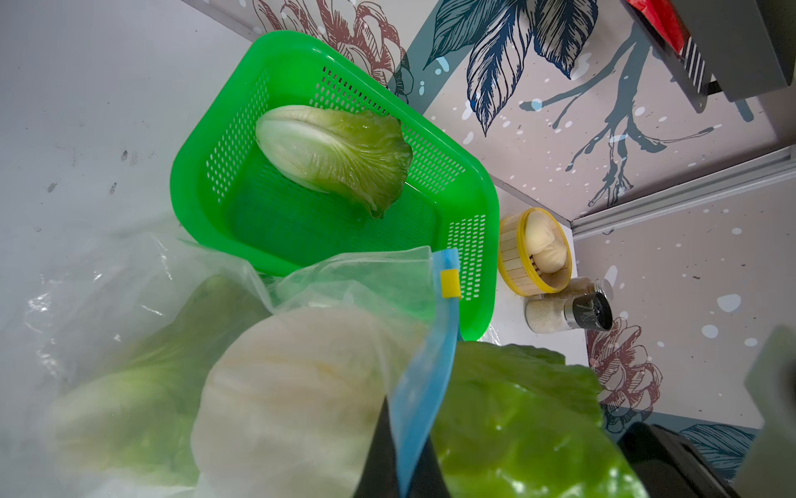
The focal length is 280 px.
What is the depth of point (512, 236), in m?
0.53
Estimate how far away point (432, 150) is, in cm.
42.7
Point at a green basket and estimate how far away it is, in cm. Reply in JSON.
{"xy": [185, 181], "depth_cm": 22.6}
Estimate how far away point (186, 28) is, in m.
0.35
